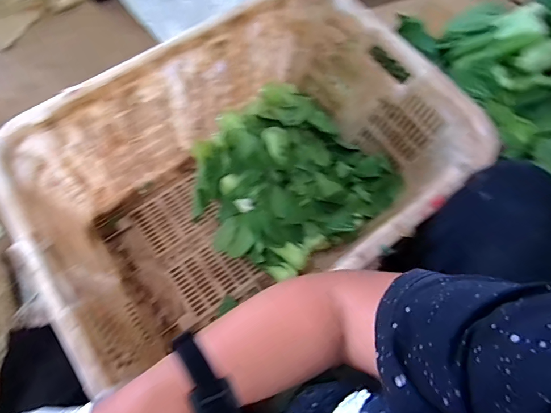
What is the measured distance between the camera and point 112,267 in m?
0.722

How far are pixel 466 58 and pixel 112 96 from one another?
659 millimetres

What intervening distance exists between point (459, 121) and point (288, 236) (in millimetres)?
382

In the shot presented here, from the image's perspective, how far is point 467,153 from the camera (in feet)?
1.989

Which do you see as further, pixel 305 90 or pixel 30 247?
pixel 305 90

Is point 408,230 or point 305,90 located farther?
point 305,90

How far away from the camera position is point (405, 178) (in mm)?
787

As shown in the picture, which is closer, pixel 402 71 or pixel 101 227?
pixel 402 71

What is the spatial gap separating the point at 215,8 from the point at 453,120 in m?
0.770

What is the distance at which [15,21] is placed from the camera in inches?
35.25

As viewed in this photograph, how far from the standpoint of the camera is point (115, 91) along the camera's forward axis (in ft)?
1.815

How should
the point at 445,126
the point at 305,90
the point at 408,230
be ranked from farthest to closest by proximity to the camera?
1. the point at 305,90
2. the point at 445,126
3. the point at 408,230

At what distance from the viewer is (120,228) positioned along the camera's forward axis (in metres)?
0.780

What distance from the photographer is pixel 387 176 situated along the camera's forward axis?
810 millimetres

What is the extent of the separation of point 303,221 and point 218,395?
54.8cm

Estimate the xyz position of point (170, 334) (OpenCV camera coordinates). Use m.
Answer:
(-0.221, 0.265, 0.732)

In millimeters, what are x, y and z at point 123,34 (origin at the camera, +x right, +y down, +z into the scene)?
(-486, -549, 1053)

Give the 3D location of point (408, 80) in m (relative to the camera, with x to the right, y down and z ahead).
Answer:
(0.226, -0.220, 0.653)

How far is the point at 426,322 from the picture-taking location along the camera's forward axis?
0.244 metres

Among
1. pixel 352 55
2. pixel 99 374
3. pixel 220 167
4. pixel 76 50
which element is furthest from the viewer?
pixel 76 50

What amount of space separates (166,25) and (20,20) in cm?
41.7

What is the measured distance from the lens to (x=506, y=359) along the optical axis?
0.673 ft

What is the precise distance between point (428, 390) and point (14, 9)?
1243 mm
